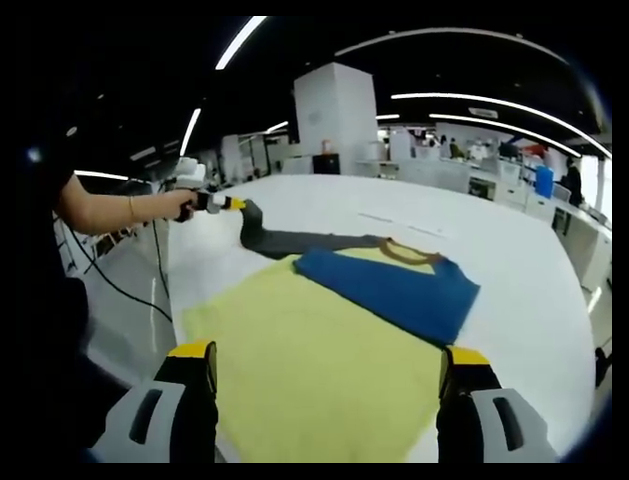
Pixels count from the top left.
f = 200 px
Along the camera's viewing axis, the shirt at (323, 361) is 8.3in out.
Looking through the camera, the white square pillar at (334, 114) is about 102.0in away.
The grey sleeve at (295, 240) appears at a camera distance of 19.0in.
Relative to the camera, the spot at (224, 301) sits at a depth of 12.3in.
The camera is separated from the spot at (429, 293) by 10.9in.
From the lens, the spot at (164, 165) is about 137.4in away.
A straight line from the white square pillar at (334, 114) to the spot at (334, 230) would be 118.9in long.
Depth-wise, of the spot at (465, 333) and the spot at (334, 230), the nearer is the spot at (465, 333).
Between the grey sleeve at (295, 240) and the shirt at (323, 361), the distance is 12.8in.
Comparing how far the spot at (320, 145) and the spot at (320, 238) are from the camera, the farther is the spot at (320, 145).
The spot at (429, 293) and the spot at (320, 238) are 11.5in apart.
